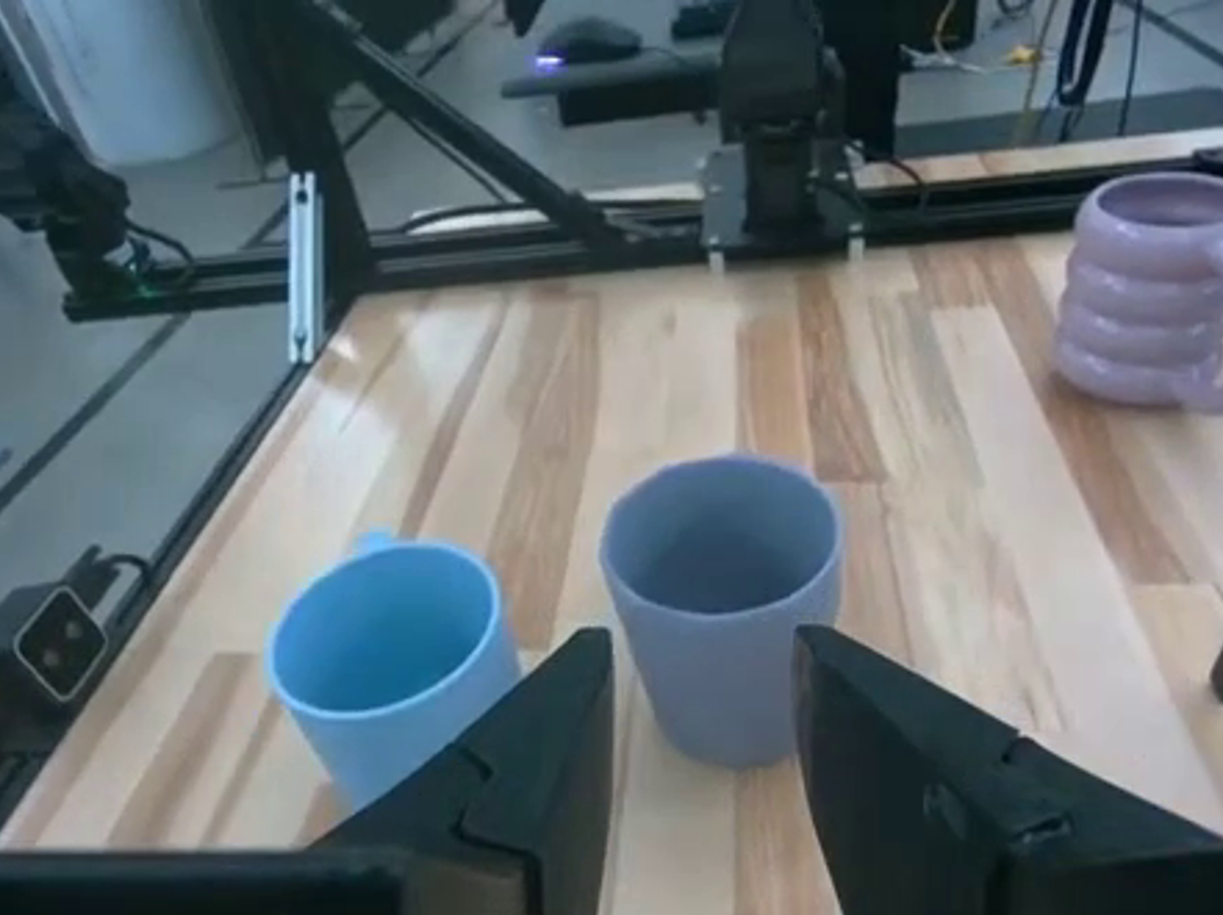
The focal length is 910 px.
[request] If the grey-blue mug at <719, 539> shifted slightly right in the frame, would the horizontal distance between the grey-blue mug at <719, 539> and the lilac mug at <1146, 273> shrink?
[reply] Yes.
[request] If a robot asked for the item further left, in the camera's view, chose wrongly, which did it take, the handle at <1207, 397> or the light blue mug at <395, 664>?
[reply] The handle.
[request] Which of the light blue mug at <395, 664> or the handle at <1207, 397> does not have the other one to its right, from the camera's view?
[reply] The handle.
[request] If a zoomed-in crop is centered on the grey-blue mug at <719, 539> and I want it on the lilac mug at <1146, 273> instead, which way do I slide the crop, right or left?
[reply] Right.
